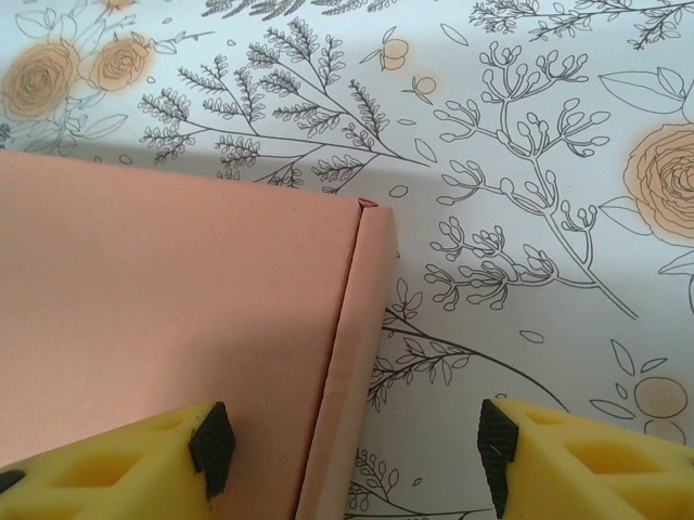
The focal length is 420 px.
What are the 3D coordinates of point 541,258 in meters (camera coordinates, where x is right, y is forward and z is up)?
(0.059, 0.129, 0.000)

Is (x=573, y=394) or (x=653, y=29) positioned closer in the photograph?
(x=573, y=394)

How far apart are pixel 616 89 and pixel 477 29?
0.05 meters

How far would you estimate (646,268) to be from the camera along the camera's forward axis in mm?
122

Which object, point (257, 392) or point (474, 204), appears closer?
point (257, 392)

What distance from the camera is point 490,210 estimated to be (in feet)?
0.45

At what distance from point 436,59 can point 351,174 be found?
53 millimetres

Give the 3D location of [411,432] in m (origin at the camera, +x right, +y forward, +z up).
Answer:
(0.018, 0.124, -0.051)

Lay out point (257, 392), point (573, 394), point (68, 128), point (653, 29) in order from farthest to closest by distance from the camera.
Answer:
point (68, 128), point (653, 29), point (573, 394), point (257, 392)

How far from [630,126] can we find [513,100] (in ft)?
0.12

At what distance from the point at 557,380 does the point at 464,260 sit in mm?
44

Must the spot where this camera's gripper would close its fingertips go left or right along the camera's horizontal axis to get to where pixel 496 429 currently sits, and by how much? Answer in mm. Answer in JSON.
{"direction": "right", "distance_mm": 28}

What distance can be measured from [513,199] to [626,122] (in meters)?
0.04

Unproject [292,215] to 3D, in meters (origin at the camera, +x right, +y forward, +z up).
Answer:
(-0.015, 0.109, 0.011)

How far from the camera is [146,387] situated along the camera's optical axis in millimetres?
104

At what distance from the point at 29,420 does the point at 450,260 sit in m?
0.12

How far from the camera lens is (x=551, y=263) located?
128 millimetres

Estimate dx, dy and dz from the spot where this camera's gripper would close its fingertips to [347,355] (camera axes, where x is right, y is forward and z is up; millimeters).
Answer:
(-2, 5, 13)

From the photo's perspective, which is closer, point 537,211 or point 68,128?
point 537,211

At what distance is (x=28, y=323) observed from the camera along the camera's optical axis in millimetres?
116

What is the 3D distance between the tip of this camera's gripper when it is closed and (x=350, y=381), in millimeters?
9

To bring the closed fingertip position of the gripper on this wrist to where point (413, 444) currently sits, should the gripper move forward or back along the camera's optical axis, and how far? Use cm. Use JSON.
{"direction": "forward", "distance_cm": 3.0}

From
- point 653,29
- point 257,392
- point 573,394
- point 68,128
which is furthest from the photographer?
point 68,128

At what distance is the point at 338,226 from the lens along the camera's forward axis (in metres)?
0.10

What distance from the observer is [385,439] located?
0.410 feet

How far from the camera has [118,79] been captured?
0.18 metres

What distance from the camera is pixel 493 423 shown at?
8.5 cm
